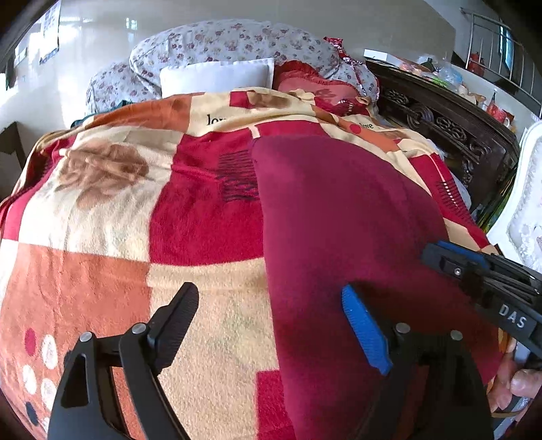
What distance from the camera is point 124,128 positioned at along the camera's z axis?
0.28 metres

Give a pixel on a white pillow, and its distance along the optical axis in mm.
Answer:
(216,76), 530 mm

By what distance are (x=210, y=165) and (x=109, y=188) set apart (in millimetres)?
141

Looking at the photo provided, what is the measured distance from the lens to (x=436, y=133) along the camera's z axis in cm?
67.1

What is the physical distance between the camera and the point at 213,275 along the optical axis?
15.4cm

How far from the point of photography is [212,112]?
353 mm

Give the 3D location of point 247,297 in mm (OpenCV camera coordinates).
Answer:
(-16, 52, 148)

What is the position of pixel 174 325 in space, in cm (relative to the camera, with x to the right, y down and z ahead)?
(-4.2, 4.3, 7.8)

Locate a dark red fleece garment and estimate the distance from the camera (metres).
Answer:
[338, 230], 0.131 metres

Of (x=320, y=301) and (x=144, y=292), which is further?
(x=144, y=292)

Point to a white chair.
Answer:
(522, 210)

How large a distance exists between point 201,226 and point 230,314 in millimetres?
78

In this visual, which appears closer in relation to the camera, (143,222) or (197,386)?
(197,386)

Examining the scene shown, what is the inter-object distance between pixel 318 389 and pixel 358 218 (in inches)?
4.47

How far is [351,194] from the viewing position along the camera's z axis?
0.476ft

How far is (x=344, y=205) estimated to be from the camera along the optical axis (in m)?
0.14

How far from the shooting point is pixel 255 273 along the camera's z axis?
154mm

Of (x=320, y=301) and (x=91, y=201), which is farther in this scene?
(x=91, y=201)

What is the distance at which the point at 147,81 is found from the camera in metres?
0.54

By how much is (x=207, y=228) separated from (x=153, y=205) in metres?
0.06
